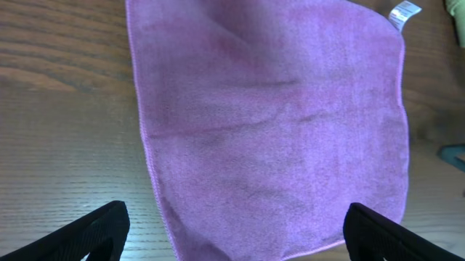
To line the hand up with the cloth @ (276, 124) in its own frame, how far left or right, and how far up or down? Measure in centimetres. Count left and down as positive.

-5, 3

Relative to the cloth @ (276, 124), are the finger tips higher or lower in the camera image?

lower

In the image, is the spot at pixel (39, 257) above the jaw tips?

no

